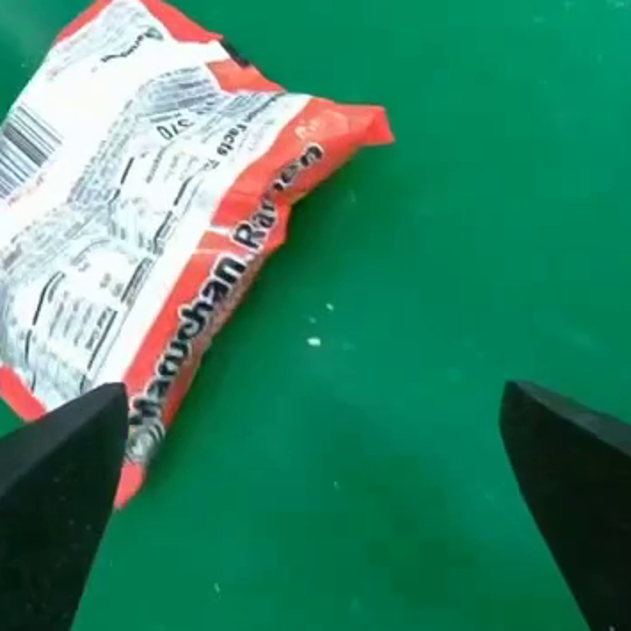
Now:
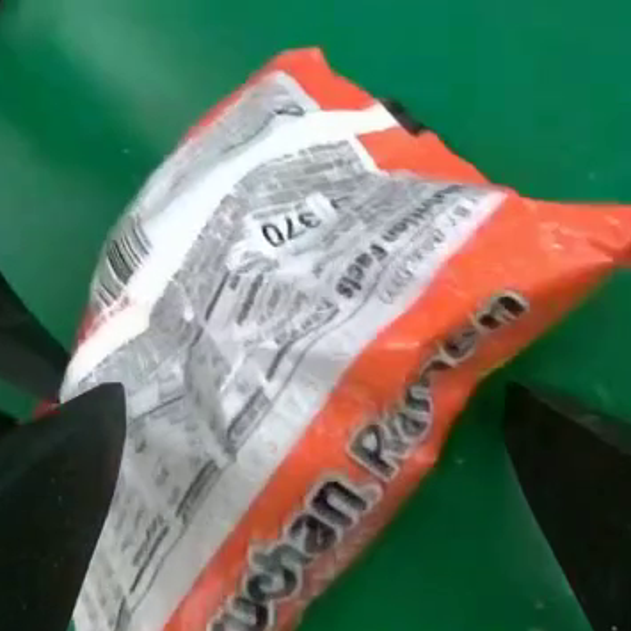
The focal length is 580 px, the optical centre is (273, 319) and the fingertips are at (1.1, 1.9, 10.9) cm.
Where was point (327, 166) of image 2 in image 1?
[191, 84]
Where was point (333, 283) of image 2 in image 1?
[214, 148]
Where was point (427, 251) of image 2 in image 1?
[270, 125]
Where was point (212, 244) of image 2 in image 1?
[120, 137]
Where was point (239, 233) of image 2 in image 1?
[140, 130]
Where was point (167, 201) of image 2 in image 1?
[67, 97]
